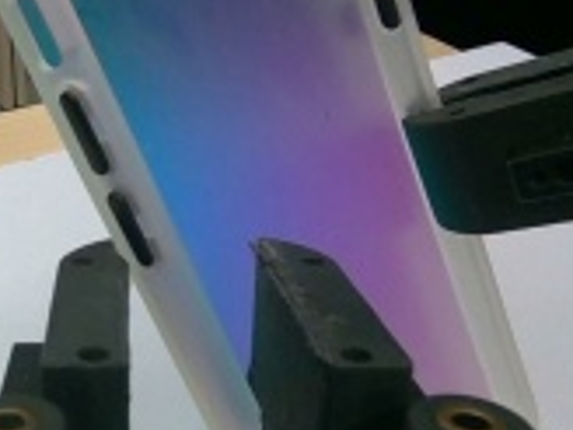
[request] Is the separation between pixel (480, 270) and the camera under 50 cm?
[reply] Yes.
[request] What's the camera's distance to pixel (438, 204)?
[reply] About 15.6 cm.
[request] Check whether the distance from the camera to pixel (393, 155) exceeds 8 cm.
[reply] Yes.
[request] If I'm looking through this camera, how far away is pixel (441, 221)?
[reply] About 15.9 cm.
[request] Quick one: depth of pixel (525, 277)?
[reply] About 39.9 cm.
